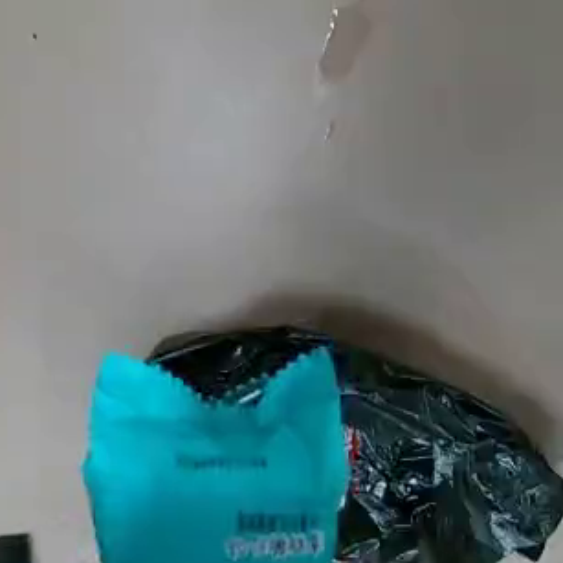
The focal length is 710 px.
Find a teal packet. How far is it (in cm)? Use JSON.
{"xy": [217, 496], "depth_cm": 20.9}
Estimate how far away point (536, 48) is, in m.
0.392
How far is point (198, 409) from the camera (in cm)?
22.3
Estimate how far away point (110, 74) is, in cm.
45.1
